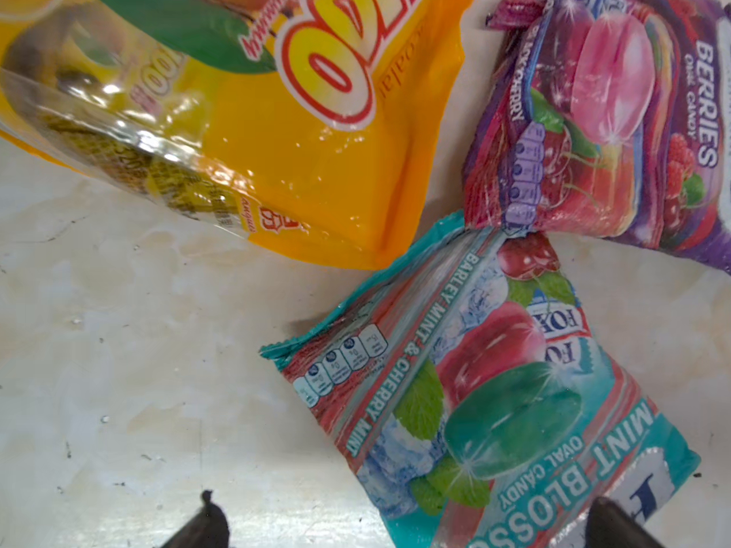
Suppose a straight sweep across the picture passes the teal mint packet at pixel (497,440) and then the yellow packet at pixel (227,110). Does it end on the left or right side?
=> Left.
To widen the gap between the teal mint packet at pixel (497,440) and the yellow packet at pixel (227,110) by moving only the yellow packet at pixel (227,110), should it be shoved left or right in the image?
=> Left.
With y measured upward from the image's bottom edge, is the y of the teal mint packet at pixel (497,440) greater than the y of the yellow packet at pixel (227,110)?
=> No.
